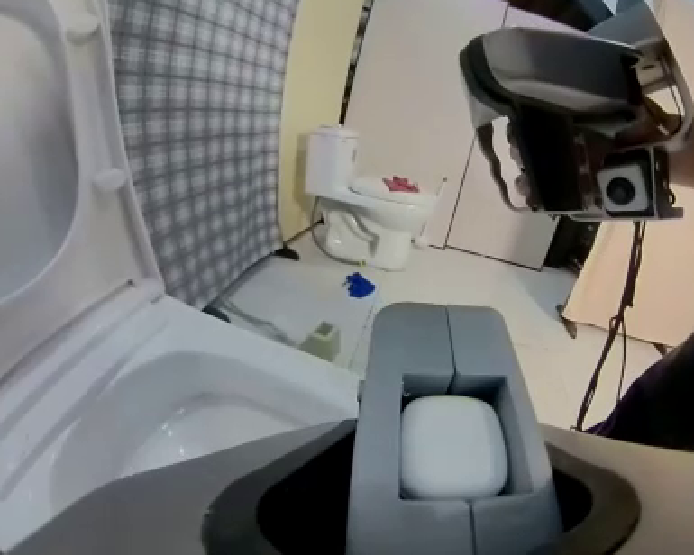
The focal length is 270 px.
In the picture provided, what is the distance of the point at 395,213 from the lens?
1256mm

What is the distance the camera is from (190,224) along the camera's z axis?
795mm

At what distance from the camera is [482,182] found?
1.607 metres

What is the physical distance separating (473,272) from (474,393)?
1.632m

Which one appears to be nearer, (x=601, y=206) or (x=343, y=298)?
(x=601, y=206)

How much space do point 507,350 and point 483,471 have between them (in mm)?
43

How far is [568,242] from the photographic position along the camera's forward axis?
161.7 centimetres

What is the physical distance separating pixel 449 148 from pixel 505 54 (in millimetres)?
1816

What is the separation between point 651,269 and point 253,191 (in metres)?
1.940

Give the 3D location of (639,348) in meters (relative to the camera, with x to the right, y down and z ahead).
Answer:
(1.643, 0.431, 0.973)

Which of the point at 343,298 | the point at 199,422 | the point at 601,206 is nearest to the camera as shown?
the point at 601,206

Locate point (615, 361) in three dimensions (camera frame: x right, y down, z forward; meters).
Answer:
(1.300, 0.435, 0.901)

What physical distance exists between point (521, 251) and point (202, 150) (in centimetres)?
194.5

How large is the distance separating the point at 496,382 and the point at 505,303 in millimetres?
1421

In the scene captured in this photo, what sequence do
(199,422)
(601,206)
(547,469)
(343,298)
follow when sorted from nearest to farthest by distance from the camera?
1. (547,469)
2. (601,206)
3. (199,422)
4. (343,298)

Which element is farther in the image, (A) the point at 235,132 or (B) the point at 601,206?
(A) the point at 235,132

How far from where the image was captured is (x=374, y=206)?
1.256m

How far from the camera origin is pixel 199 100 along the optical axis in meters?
0.659

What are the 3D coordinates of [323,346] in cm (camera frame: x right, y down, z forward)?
(-7.4, 21.1, 82.7)

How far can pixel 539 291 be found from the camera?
56.02 inches

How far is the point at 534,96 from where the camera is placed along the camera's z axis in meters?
0.075

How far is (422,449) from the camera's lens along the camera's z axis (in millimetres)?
70

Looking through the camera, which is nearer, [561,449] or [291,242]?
[561,449]
